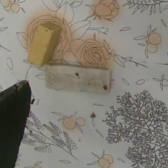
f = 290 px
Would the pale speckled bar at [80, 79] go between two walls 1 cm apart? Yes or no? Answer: no
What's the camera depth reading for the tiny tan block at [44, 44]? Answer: 22.1 cm
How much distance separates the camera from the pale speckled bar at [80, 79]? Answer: 23.2 cm
